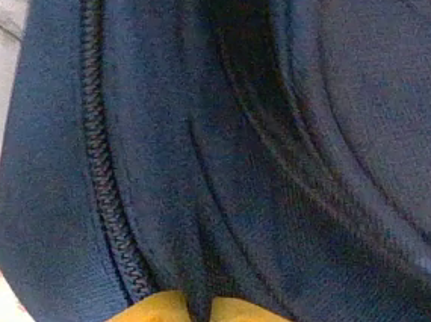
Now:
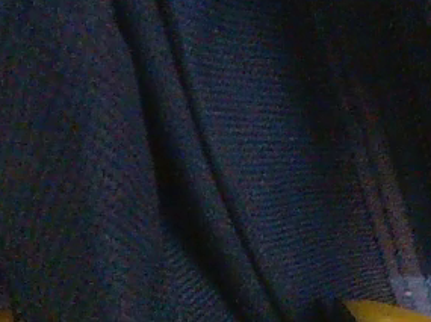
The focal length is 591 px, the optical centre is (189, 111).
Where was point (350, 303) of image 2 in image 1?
on the gripper
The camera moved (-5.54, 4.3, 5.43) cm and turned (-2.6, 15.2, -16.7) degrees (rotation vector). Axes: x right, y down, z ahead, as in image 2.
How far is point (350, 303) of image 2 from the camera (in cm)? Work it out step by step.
Match in image 1: it moves with the camera, so can't triangulate
Depth ≈ 8.7 cm
